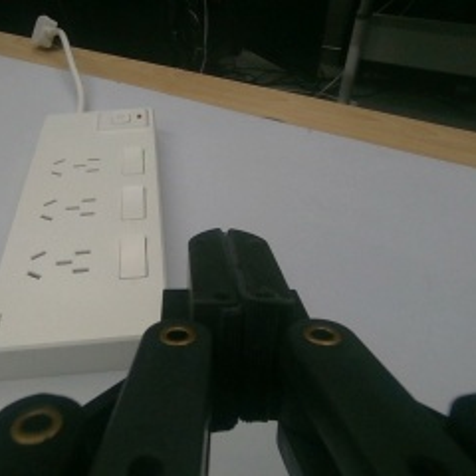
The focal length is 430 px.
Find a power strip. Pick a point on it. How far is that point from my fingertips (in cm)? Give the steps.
Where the fingertips would meet: pixel (212, 263), depth ≈ 11.2 cm
Power strip: pixel (74, 302), depth ≈ 20.5 cm
Forward = object depth - fingertip depth = 20.5 - 11.2 = 9.3 cm
Right of the fingertips ≈ -5.8 cm
Down from the fingertips ≈ 2.4 cm
Total distance = √(forward² + right² + down²) = √(9.3² + (-5.8)² + 2.4²) = 11.2 cm
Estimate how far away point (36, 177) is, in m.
0.278
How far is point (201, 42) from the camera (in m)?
1.906
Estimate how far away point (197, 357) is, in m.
0.066
